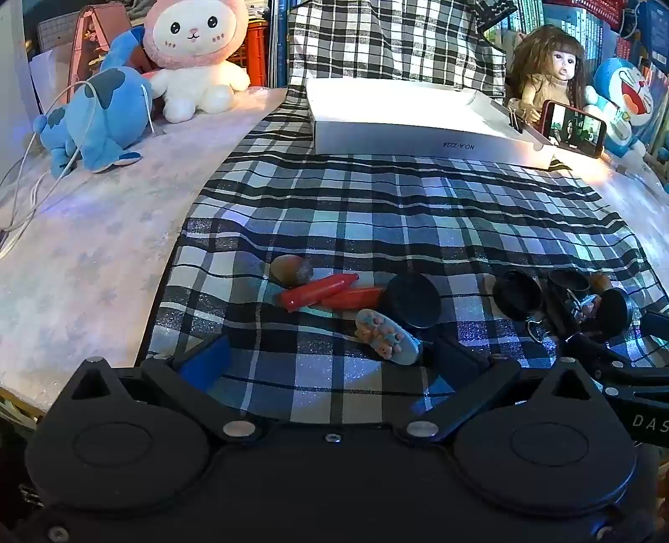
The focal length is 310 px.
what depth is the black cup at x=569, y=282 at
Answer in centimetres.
approximately 16.9cm
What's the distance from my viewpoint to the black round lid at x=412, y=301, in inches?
approximately 6.2in
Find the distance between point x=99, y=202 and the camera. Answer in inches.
approximately 9.7in
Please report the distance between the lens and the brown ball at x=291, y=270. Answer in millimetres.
approximately 173mm
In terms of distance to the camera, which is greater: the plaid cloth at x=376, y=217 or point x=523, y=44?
point x=523, y=44
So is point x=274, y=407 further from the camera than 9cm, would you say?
yes
